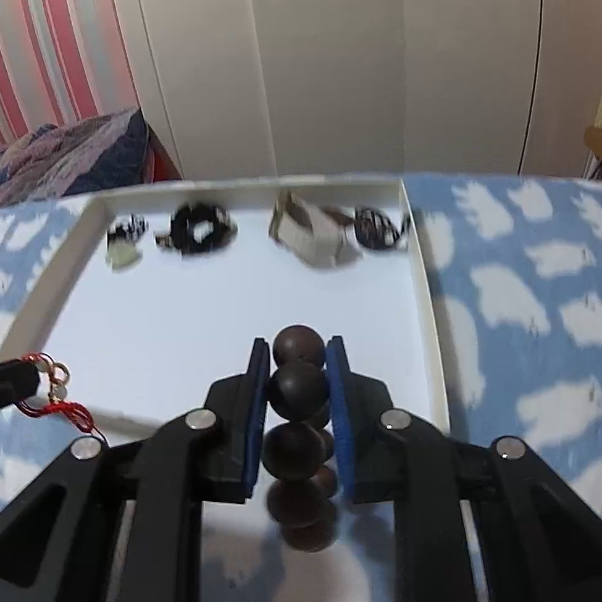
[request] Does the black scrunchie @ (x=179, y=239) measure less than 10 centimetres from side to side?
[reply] Yes.
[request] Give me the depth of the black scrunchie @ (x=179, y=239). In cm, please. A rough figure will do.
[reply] 34
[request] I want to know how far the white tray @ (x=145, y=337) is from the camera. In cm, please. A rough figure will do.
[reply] 28
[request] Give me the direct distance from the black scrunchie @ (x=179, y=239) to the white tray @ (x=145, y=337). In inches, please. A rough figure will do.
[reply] 4
